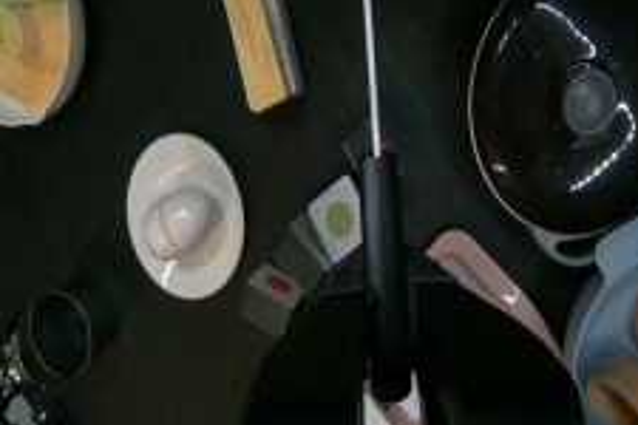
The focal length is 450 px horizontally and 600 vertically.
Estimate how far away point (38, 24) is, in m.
0.325
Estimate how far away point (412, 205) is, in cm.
32.8
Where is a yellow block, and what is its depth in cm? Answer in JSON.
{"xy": [259, 58], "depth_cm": 29.9}
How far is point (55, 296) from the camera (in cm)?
36.0
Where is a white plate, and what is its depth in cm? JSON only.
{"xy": [174, 162], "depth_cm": 35.1}
